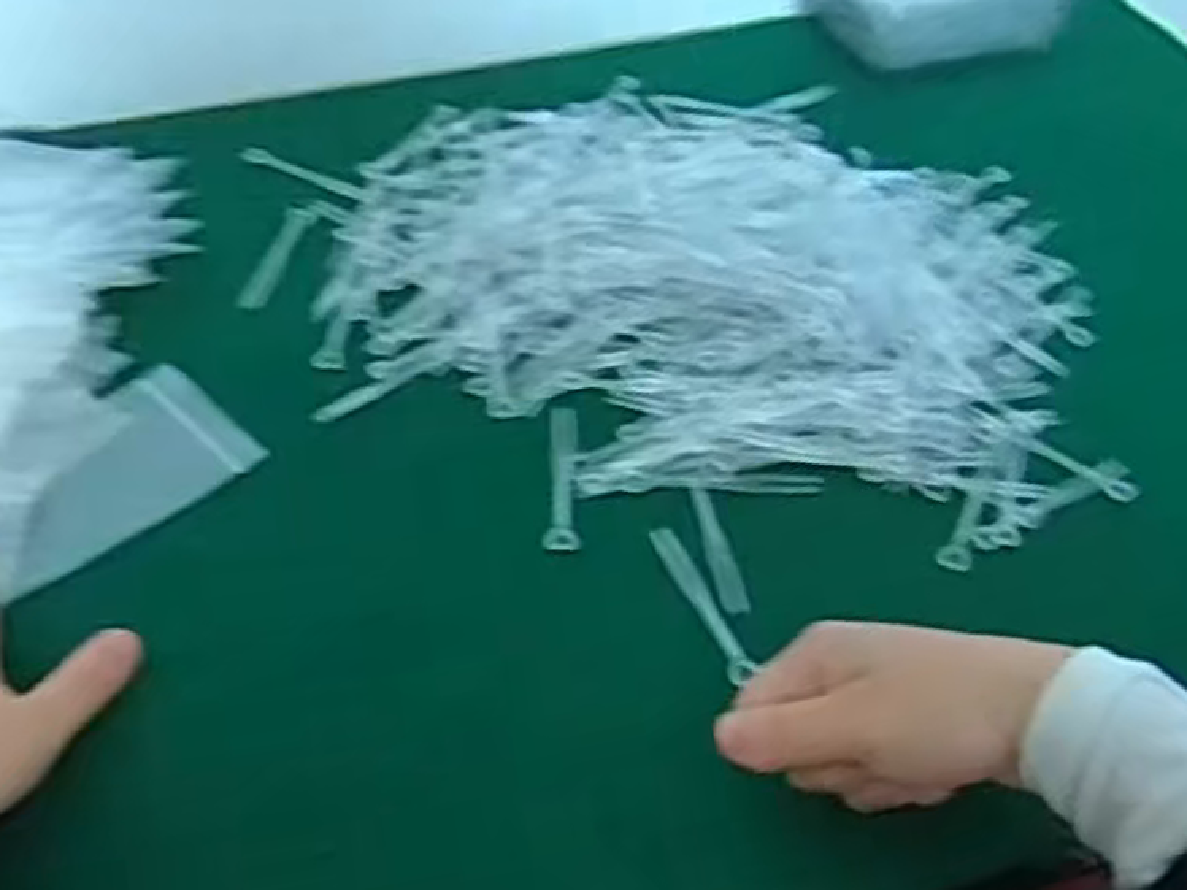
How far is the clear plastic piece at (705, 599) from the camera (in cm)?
50.5
